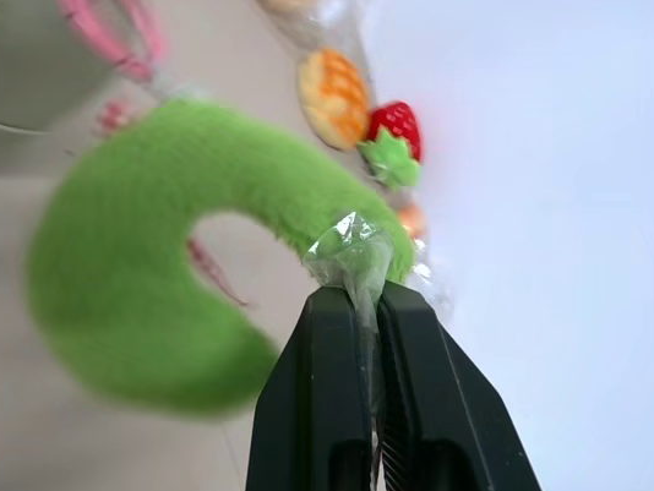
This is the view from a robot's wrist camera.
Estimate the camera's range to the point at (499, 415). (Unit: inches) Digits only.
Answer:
2.6
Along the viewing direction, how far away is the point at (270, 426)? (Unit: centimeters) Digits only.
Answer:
6.4
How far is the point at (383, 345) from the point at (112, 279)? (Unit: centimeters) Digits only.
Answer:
6.1
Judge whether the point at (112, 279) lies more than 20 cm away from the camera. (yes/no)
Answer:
no
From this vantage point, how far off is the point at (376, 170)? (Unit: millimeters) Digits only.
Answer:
544
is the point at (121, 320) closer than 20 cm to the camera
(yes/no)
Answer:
yes
